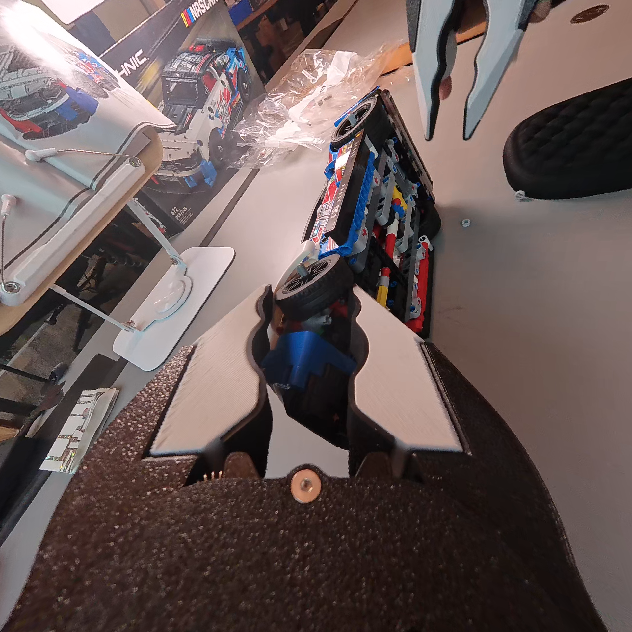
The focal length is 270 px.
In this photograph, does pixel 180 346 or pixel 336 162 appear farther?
pixel 180 346

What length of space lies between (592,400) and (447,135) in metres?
0.345

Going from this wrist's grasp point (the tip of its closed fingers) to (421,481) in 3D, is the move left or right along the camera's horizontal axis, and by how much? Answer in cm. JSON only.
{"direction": "right", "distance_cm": 2.3}

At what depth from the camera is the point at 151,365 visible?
367mm

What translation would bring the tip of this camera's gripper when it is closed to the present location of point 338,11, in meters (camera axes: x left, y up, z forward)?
(-0.080, 1.081, 0.802)

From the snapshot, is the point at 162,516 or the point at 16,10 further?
the point at 16,10

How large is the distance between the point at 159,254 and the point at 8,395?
9.729ft

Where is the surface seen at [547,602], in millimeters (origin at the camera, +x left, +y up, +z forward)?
(-34, -42, 39)

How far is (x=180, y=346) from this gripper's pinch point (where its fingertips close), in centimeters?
28.9

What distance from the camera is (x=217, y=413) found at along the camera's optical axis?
0.070 meters

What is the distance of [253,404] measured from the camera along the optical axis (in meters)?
0.072

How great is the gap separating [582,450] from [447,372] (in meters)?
0.136

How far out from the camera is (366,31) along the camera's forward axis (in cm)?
66.0

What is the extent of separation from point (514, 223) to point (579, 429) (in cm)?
17.3

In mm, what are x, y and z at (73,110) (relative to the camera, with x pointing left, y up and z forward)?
(265, 226, 290)

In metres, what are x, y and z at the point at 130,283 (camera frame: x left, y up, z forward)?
(1.513, 0.265, 2.163)

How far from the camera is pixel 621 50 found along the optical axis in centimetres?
29.0

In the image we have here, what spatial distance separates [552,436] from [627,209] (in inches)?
7.36

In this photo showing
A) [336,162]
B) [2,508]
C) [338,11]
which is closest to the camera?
[336,162]

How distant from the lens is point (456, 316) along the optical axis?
21.8 cm

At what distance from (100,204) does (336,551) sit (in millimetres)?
388

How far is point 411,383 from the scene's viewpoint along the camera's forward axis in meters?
0.079

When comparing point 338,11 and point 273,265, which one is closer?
point 273,265

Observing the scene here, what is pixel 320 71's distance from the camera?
0.535 metres

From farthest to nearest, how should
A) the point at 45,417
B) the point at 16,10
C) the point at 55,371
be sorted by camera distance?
1. the point at 55,371
2. the point at 45,417
3. the point at 16,10

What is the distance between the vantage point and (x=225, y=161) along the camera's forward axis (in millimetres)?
606

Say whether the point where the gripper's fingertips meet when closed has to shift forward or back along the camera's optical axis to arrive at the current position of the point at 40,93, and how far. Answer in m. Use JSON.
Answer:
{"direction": "forward", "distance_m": 0.124}
